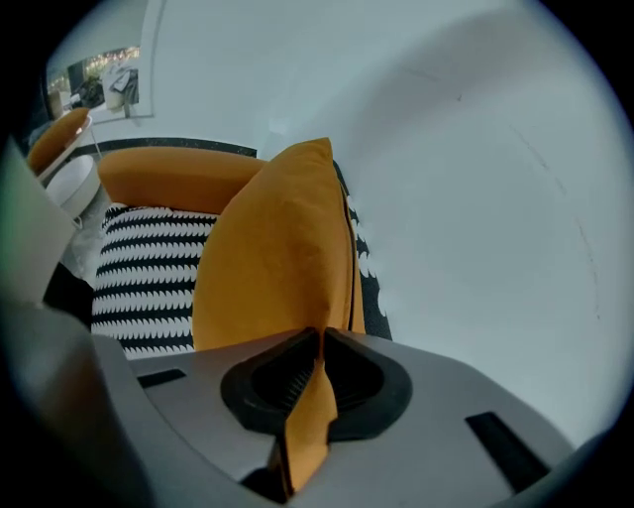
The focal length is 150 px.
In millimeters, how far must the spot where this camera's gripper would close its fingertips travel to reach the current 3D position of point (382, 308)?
190

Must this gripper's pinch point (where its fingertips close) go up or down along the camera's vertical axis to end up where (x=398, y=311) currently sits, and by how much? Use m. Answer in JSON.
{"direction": "down", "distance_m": 0.042}

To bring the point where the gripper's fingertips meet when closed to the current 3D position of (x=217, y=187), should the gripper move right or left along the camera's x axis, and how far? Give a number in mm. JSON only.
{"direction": "left", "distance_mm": 282}

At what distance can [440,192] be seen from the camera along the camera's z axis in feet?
0.551

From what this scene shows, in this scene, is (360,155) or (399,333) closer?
(399,333)

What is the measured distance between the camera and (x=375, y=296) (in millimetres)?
251

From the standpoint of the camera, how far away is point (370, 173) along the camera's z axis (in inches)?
10.67

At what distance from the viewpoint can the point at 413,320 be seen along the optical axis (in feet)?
0.654

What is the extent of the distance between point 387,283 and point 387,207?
13.2cm

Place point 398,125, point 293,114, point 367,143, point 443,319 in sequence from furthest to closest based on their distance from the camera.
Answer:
1. point 293,114
2. point 367,143
3. point 398,125
4. point 443,319

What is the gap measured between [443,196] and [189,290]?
55.4 cm

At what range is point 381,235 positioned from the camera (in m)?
0.255

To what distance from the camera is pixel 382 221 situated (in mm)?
253

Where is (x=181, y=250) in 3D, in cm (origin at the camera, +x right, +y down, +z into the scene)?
(-38.3, -0.9, 33.3)

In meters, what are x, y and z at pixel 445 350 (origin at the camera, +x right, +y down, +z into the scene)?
(0.179, 0.137, 0.151)

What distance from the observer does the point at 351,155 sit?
0.314 m

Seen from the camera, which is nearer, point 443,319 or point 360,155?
point 443,319

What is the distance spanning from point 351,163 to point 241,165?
0.998 ft

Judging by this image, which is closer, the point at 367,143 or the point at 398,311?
the point at 398,311

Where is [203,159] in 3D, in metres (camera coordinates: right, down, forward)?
(-0.314, -0.258, 0.308)

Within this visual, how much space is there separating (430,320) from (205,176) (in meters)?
0.579

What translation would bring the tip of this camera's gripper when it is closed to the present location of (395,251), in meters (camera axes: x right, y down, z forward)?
(0.135, -0.057, 0.126)

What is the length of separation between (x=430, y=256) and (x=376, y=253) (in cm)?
9.6

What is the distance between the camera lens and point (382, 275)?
25.2 cm

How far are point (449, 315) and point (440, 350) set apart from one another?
57 mm

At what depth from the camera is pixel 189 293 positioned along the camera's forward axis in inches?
12.11

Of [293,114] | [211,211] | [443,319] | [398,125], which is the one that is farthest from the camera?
[293,114]
